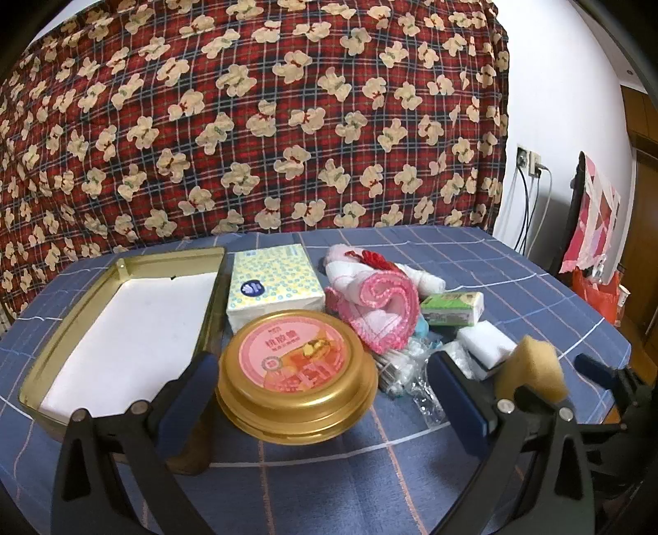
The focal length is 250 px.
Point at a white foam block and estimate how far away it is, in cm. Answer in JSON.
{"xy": [485, 342], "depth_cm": 20.1}
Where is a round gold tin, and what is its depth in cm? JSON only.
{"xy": [296, 371], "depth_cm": 15.3}
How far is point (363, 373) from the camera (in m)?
0.16
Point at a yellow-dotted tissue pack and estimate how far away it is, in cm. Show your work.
Position in the image: (274, 284)
Opposite edges: (228, 295), (315, 272)
Size in pixels = √((315 − 228)² + (295 − 272)²) = 90 px
Actual size ≈ 9.3 cm
Distance from the camera = focal length × actual size ÷ size in pixels = 250 × 9.3 ÷ 90 = 25.8 cm
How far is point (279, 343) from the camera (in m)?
0.17
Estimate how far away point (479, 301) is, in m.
0.24
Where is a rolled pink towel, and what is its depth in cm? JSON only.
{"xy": [378, 305], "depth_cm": 17.8}
